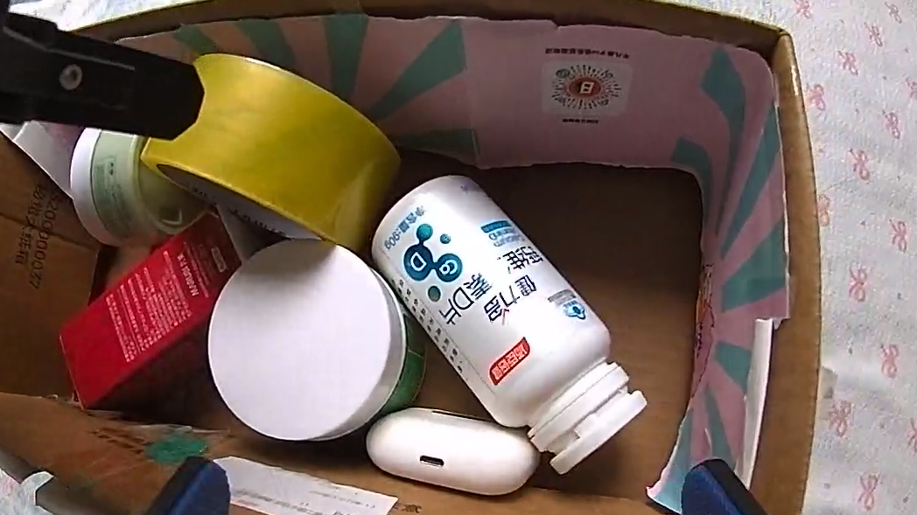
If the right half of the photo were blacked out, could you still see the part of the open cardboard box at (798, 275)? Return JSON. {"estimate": "no"}
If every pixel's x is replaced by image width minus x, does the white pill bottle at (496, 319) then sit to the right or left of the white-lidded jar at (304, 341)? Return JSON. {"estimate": "left"}
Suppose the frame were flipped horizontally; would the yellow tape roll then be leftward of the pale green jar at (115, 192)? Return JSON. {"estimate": "yes"}
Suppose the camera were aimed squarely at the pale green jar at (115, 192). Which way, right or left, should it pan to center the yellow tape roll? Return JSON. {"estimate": "right"}
